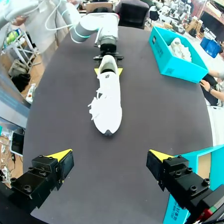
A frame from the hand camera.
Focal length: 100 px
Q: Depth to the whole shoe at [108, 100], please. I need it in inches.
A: It's 13.1 inches away.
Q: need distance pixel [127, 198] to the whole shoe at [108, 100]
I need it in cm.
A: About 36.8 centimetres apart.
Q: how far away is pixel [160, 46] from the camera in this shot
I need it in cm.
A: 45.9 centimetres, roughly.
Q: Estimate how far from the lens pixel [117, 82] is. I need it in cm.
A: About 36.0 centimetres.
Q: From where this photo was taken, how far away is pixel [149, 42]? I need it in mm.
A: 594 millimetres, roughly.
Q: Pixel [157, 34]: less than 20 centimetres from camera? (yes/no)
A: No
